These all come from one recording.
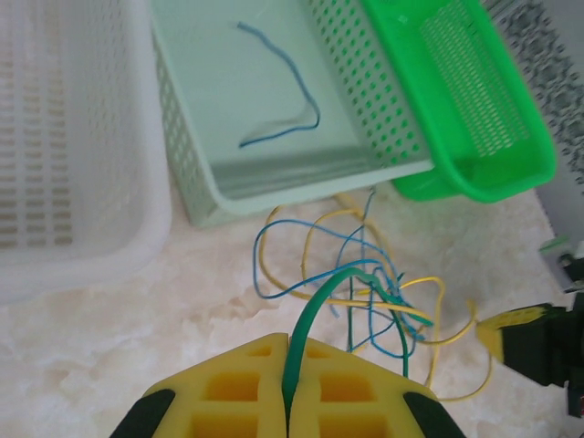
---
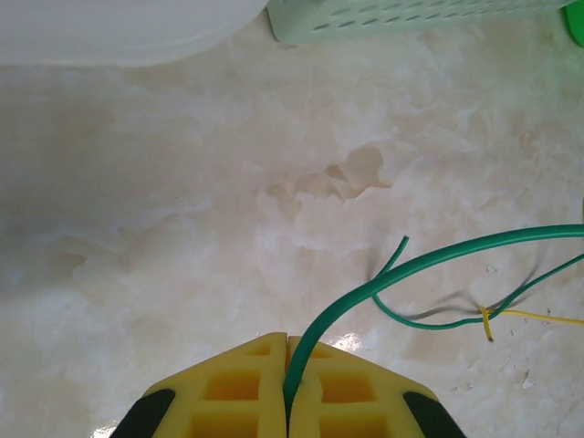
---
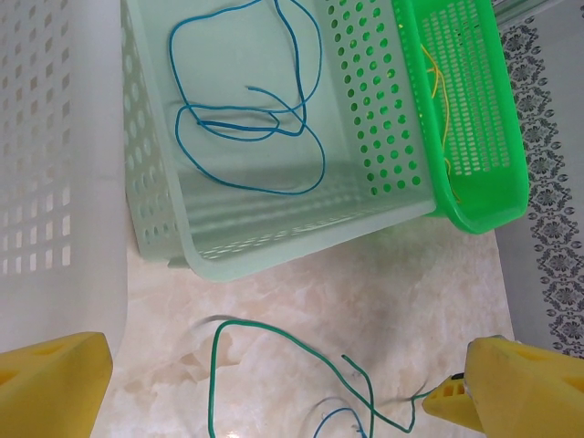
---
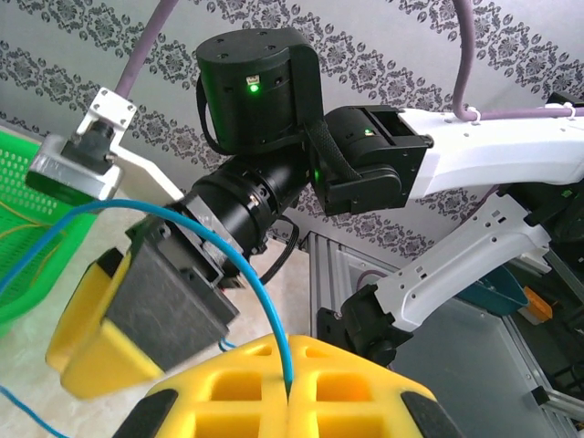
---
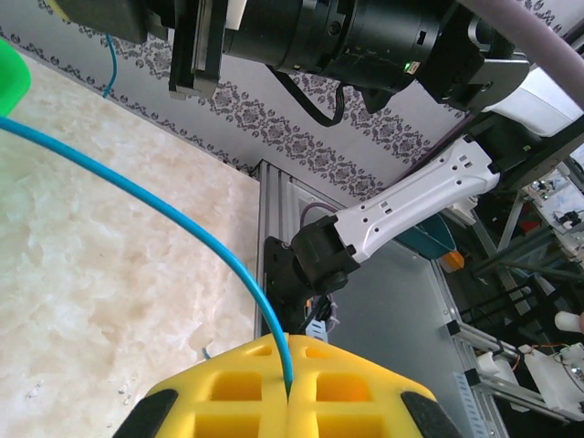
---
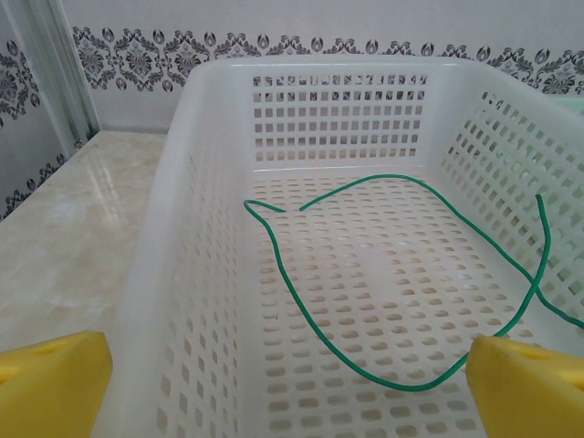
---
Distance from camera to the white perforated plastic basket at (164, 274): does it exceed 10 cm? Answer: Yes
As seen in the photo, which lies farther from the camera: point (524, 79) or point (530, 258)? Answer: Point (524, 79)
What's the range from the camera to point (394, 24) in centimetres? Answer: 37.2 cm
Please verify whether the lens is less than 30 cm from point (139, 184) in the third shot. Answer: Yes
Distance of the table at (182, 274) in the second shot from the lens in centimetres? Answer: 16.2 cm
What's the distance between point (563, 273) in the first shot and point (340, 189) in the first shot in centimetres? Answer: 19.3 cm
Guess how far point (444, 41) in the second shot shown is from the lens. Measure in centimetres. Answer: 23.2 cm
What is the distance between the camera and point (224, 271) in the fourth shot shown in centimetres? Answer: 19.1 cm
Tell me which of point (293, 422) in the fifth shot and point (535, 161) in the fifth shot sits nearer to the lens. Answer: Point (293, 422) in the fifth shot
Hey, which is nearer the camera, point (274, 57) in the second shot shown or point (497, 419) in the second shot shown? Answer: Point (274, 57) in the second shot shown
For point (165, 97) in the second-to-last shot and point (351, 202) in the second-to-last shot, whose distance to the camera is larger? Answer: Point (351, 202) in the second-to-last shot
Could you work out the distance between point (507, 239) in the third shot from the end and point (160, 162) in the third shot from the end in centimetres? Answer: 60.4 cm
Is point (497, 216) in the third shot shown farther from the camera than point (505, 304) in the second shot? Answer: Yes
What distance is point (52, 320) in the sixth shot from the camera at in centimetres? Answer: 23.3 cm
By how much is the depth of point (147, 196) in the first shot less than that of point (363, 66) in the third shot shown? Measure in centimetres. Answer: 15.9 cm
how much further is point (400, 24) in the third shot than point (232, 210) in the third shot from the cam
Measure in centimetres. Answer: 4.2 cm
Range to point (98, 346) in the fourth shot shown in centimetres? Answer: 14.6 cm
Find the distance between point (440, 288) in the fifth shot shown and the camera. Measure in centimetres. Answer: 91.4 cm
